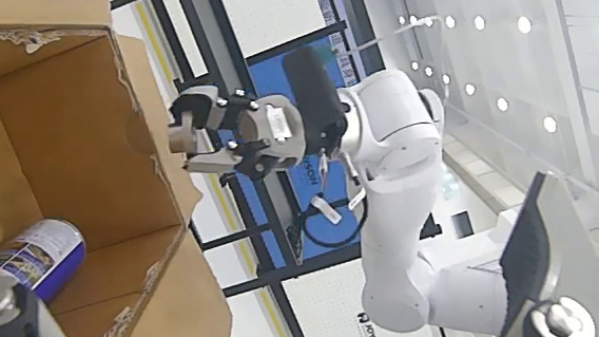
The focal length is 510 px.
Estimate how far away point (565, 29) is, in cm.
525.9
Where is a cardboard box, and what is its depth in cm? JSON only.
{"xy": [2, 88], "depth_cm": 53.5}
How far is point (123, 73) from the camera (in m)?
0.534
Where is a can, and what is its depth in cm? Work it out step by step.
Pixel: (44, 254)
Edge pixels: (18, 234), (72, 273)
Size in the image = sqrt((72 - 18)^2 + (273 - 234)^2) = 67 px
Actual size ≈ 6.0 cm
Distance from the camera = focal length * actual size / size in the image = 510 * 6.0 / 67 = 45.7 cm
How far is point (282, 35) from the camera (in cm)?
323.6
